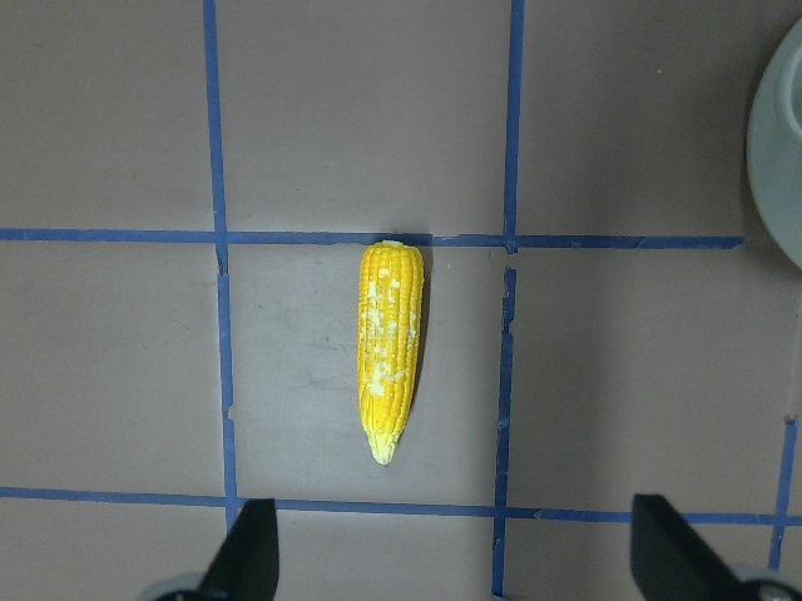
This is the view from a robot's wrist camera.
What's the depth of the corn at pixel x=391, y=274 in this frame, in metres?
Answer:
0.434 m
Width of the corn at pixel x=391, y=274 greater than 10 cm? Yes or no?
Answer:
no
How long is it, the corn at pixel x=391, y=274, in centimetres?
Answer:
18.6 cm
